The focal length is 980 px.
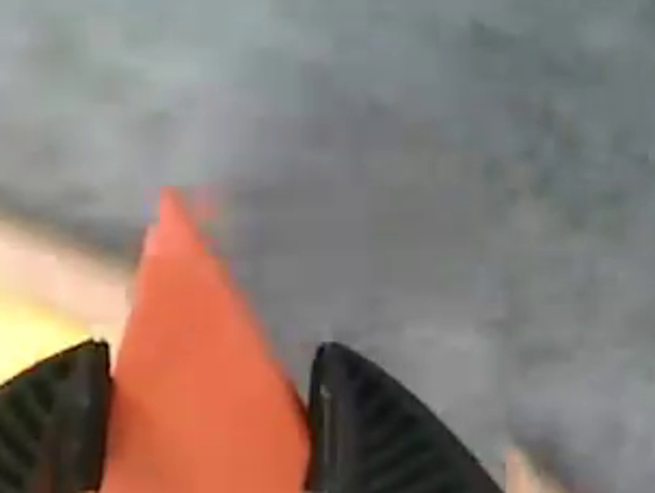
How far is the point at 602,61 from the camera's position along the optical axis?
155 millimetres

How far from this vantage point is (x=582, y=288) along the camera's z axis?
16.3 centimetres

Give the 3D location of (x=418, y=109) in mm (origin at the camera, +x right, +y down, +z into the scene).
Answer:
(14, -21, 153)

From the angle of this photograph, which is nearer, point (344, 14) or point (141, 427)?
point (141, 427)

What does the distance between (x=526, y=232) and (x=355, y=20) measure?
0.04 meters

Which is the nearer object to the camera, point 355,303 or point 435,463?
point 435,463

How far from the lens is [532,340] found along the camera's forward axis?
6.46 inches

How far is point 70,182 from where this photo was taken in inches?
5.87

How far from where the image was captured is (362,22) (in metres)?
0.15

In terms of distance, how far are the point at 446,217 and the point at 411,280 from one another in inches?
0.44

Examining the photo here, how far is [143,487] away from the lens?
12.1cm

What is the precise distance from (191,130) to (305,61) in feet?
0.07

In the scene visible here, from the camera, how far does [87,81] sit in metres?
0.15

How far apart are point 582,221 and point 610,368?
0.081 ft

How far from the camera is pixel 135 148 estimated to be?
14.9 cm

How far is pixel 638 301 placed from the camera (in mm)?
165

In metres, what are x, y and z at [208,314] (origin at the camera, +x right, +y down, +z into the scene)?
(-0.014, 0.008, 0.117)

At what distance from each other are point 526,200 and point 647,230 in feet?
0.06

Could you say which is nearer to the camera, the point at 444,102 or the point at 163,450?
the point at 163,450

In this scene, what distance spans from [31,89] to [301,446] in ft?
0.23

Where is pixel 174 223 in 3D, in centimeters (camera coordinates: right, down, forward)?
(-1.8, -0.3, 11.6)
